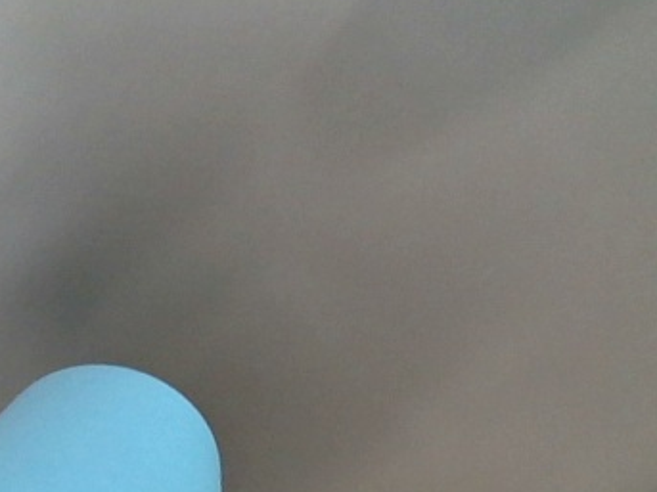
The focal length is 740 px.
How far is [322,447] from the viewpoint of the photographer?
1.318 feet

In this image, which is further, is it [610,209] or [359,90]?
[610,209]

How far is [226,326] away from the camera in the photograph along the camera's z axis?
1.192 ft

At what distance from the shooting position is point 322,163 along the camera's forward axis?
0.333m

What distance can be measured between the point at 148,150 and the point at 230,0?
0.071 meters

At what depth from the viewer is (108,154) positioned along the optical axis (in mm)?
320

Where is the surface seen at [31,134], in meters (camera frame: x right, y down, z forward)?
(-0.127, -0.047, 0.312)

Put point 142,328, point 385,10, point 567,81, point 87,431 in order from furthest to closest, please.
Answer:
point 142,328 > point 567,81 > point 385,10 > point 87,431

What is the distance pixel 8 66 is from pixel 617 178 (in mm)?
270

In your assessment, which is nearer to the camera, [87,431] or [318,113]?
[87,431]

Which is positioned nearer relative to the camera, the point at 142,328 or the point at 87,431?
the point at 87,431

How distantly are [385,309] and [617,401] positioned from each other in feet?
0.473

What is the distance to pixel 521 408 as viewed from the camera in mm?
405

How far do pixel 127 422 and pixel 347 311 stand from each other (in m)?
0.215

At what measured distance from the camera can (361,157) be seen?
1.096 ft

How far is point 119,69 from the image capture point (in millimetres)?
306

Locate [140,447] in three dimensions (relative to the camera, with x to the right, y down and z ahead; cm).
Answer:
(-4.0, 4.3, 15.4)

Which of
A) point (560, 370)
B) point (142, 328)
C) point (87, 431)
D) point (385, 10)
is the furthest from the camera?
point (560, 370)

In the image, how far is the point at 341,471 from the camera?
411 mm

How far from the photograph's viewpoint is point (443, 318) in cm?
37.4

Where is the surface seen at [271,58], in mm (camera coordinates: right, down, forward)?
(-24, -76, 311)

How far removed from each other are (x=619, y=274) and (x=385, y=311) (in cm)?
11.5

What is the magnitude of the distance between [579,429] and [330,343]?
0.153 meters
